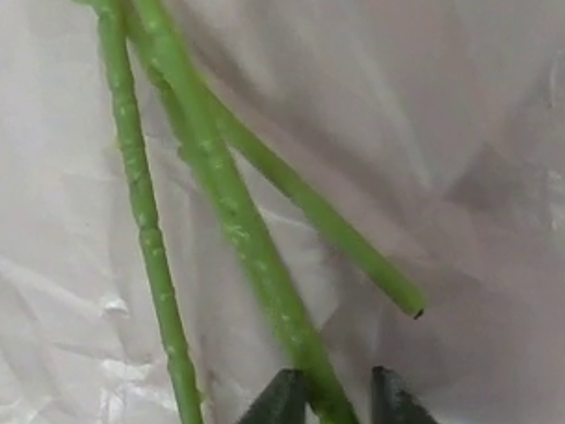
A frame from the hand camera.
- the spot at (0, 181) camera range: 166 mm.
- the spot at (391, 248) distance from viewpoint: 145 mm.
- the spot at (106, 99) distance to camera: 160 mm.
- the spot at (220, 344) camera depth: 155 mm.
